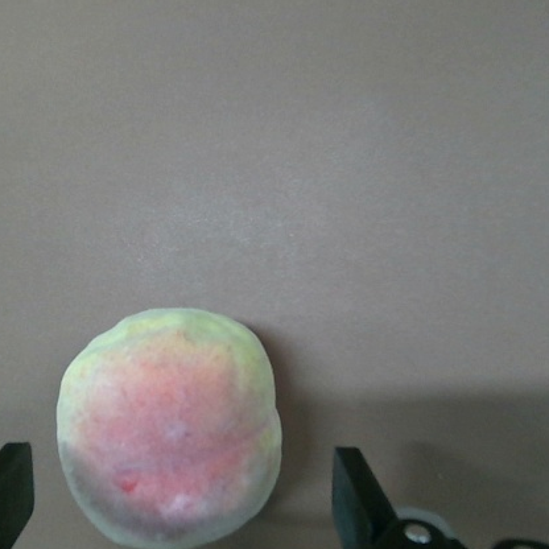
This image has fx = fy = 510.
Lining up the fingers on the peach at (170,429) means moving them 3 millimetres left and 19 millimetres up.
